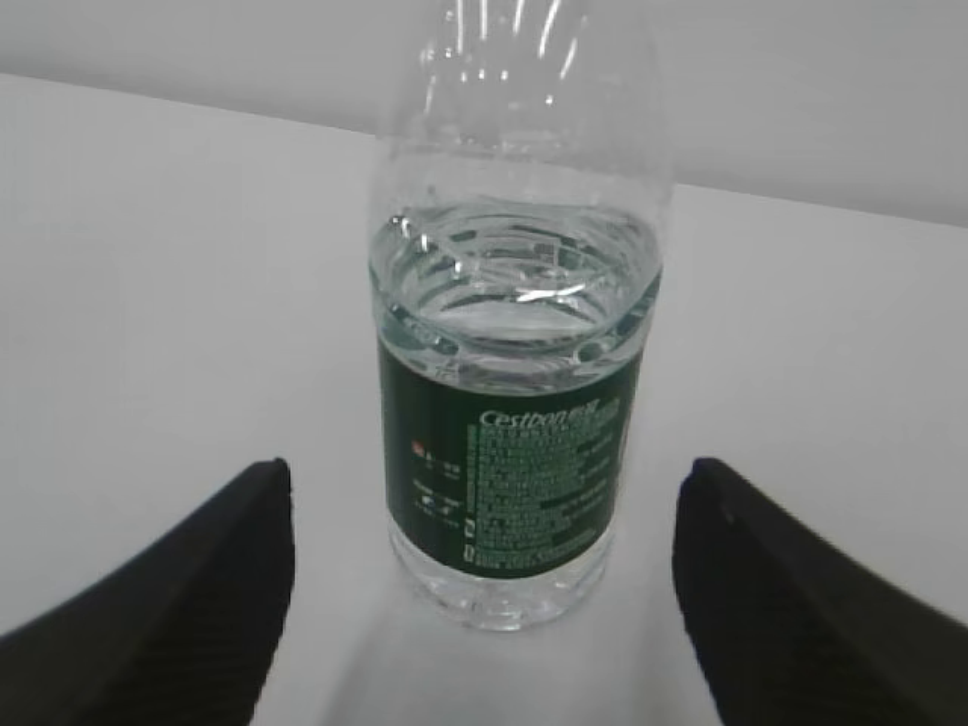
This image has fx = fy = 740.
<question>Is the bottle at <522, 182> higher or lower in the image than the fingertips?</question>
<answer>higher</answer>
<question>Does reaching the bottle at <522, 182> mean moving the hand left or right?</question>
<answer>right</answer>
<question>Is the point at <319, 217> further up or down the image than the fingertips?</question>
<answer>up</answer>
